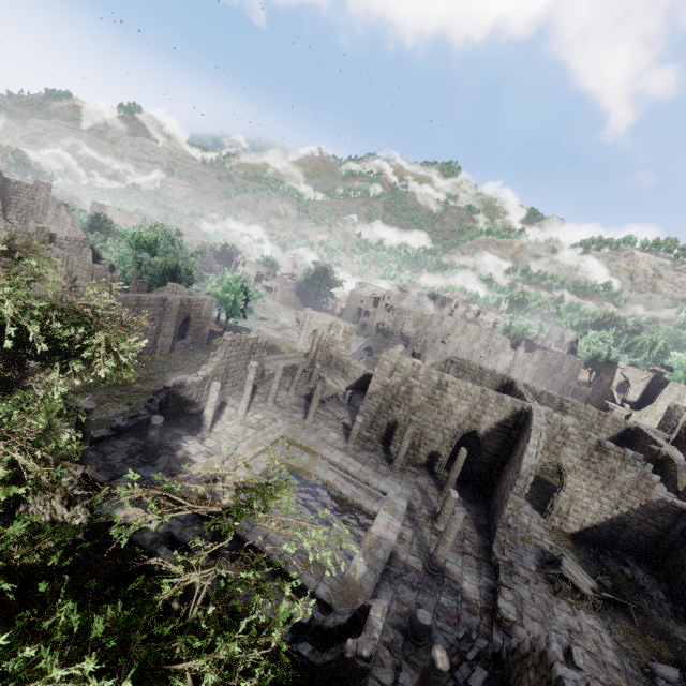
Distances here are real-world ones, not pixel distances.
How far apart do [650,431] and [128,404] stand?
39.4 m

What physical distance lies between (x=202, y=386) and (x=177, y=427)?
10.2 feet

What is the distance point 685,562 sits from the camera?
60.7 ft

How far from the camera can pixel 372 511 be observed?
1867 cm

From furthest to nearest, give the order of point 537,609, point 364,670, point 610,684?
point 537,609 → point 610,684 → point 364,670

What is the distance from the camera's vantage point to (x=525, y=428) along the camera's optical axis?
21.1 meters

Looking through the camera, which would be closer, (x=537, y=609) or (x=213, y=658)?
(x=213, y=658)

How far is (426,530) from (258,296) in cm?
3599

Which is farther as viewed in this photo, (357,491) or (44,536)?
(357,491)

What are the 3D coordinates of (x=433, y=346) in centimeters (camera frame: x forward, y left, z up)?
(7300, -1928, -80)

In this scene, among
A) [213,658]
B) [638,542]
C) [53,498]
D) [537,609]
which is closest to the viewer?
[213,658]

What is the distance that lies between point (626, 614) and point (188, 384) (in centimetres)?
2590

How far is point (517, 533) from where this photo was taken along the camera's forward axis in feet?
67.3

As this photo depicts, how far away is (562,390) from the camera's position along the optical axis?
6266 centimetres

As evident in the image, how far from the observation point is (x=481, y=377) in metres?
32.3

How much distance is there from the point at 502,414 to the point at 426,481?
682 cm

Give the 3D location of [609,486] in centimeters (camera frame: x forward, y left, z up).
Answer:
(2105, -1634, -878)

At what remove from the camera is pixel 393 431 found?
2583 cm

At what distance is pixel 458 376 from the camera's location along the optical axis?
108 feet

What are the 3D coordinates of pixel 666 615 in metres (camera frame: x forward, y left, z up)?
(17.27, -16.27, -13.73)

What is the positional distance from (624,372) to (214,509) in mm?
48333

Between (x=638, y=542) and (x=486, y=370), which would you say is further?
(x=486, y=370)

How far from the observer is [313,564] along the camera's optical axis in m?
13.5
